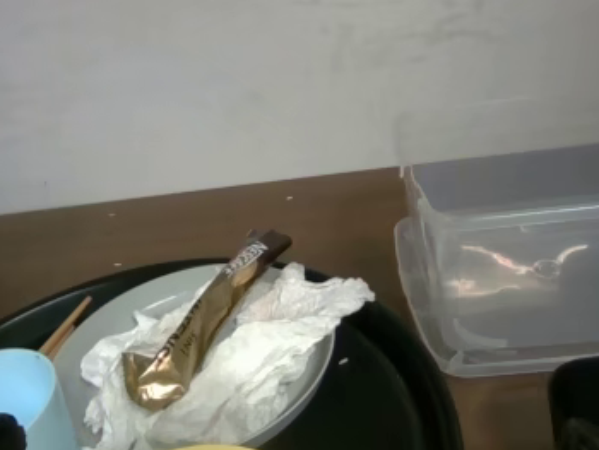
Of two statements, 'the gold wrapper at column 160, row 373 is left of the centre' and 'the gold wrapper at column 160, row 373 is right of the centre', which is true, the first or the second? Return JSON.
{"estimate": "the first"}
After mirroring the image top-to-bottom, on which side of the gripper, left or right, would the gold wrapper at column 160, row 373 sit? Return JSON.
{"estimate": "left"}
